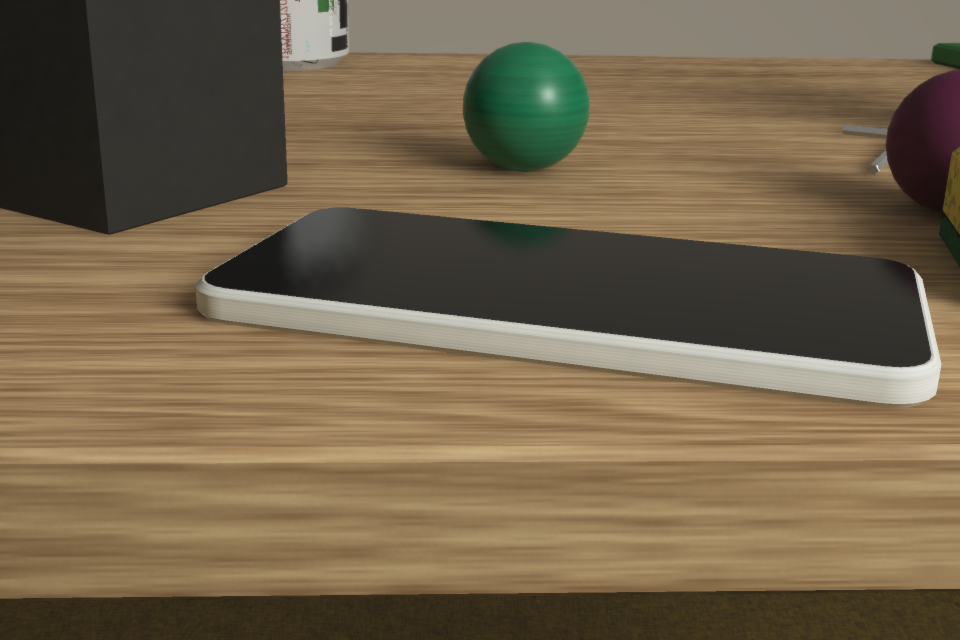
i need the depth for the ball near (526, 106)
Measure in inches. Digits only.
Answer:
14.3
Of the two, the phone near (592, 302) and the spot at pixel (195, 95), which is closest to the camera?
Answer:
phone near (592, 302)
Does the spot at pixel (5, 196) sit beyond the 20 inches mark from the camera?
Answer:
No.
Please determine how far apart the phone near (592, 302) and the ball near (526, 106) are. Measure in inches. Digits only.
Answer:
5.5
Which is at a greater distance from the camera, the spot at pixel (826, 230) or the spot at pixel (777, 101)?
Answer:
spot at pixel (777, 101)
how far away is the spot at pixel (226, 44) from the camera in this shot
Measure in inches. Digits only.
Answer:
13.0
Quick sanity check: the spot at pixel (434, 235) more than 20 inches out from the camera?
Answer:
No.
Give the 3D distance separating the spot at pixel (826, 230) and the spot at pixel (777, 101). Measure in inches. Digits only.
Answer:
9.0
